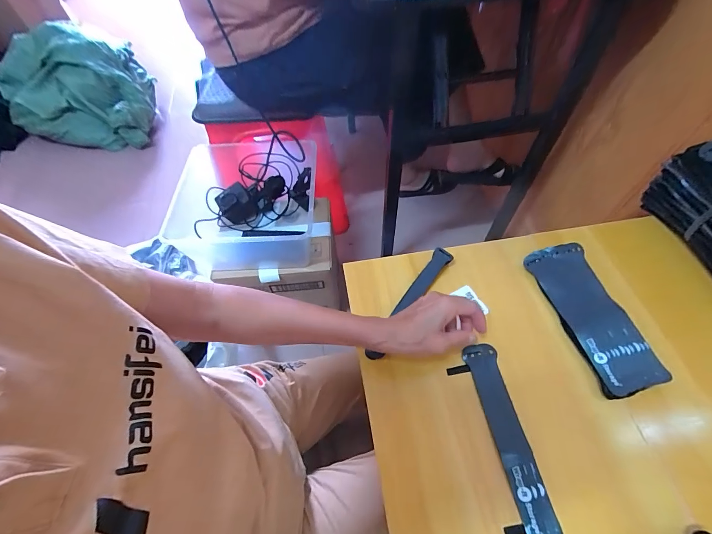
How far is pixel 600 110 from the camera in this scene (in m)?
0.689

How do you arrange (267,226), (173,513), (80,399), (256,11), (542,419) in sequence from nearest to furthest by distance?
(80,399), (173,513), (542,419), (256,11), (267,226)

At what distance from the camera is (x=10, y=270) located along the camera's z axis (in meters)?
0.181

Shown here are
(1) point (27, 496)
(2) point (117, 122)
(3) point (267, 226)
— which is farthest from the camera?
(2) point (117, 122)

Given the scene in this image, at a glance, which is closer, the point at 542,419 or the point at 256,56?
the point at 542,419

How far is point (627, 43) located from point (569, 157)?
0.236 m

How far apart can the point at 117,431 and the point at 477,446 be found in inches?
13.60

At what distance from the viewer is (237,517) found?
0.266 meters

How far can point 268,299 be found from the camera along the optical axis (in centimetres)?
36.3

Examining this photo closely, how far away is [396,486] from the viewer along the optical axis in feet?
1.192

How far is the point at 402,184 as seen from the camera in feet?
3.964

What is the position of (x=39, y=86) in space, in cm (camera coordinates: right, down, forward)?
(-143.3, -81.9, 145.7)

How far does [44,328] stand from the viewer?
18.5cm

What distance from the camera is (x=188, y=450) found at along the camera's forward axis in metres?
0.229

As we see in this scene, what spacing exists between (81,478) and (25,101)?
2.037 m

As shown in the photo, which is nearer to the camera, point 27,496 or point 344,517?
point 27,496

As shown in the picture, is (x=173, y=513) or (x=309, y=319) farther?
(x=309, y=319)

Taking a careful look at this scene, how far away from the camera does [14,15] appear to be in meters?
1.654

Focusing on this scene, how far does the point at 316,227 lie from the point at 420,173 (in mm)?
501

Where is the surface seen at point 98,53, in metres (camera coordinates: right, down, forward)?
(-1.138, -0.946, 1.425)

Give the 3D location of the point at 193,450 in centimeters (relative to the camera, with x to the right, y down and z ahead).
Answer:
(-11.8, 13.3, 23.4)

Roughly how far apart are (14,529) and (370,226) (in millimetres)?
1220

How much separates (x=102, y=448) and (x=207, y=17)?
2.413 ft
